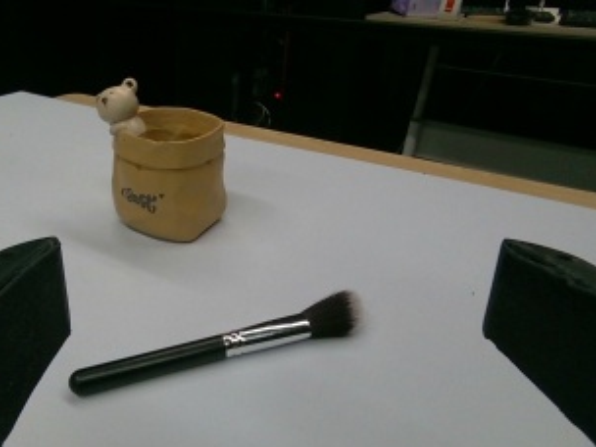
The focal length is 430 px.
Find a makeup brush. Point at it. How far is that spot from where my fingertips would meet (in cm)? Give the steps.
Where the fingertips would meet: pixel (270, 260), depth ~ 11.2 cm
Makeup brush: pixel (328, 318), depth ~ 22.1 cm
Forward = object depth - fingertip depth = 22.1 - 11.2 = 10.9 cm
Right of the fingertips ~ 3.9 cm
Down from the fingertips ~ 3.7 cm
Total distance = sqrt(forward**2 + right**2 + down**2) = sqrt(10.9**2 + 3.9**2 + 3.7**2) = 12.2 cm
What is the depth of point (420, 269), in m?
0.281
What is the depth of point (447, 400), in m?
0.196
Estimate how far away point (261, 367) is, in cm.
21.3
